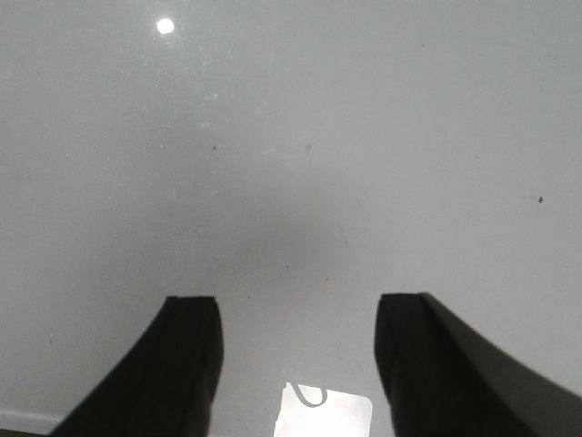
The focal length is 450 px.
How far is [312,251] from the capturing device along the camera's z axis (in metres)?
0.269

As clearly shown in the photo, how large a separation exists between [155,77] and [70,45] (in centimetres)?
5.6

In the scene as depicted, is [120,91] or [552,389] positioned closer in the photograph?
[552,389]

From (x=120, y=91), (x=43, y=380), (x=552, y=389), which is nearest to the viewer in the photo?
(x=552, y=389)

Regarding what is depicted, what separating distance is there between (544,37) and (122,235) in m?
0.305

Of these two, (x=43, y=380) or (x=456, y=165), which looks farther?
(x=456, y=165)

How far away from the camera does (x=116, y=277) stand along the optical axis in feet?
0.849

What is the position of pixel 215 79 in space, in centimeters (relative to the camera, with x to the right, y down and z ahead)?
(-4.6, -8.1, 28.5)

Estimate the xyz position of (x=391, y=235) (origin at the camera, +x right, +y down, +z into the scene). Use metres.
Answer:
(0.063, 0.017, 0.275)

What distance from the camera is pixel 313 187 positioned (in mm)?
276

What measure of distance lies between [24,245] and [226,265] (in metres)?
0.116

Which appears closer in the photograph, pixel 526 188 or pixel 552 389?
pixel 552 389

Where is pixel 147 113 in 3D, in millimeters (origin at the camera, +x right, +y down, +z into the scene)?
(-87, -58, 278)

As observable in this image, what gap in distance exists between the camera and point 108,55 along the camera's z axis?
0.927 ft

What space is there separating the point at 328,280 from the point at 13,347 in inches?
7.07

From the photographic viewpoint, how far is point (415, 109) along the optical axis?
0.291m

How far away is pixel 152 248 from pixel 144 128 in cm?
7.3

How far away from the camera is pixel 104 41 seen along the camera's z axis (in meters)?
0.284

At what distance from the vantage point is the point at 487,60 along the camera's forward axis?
0.301 meters

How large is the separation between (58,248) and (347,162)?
0.178 m

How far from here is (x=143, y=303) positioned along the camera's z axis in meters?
0.257

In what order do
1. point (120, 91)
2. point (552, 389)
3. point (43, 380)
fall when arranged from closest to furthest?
point (552, 389), point (43, 380), point (120, 91)

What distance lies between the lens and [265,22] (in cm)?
29.4
